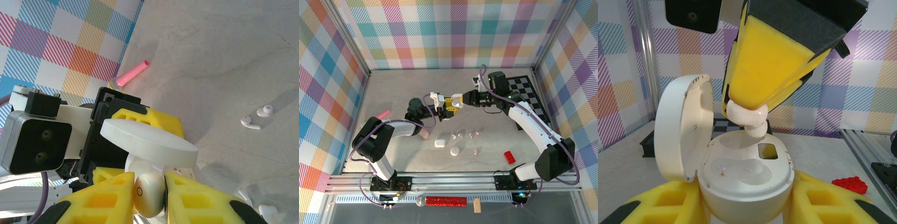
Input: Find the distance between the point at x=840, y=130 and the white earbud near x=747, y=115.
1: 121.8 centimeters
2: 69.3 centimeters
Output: 2: 69.3 centimeters
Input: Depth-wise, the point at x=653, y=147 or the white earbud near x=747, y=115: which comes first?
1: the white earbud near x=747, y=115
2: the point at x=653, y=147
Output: 1: the white earbud near x=747, y=115
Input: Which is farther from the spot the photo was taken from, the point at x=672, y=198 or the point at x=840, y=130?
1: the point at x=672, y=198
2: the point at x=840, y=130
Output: 2: the point at x=840, y=130
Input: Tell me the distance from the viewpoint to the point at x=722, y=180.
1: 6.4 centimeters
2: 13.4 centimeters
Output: 1: 6.4 centimeters
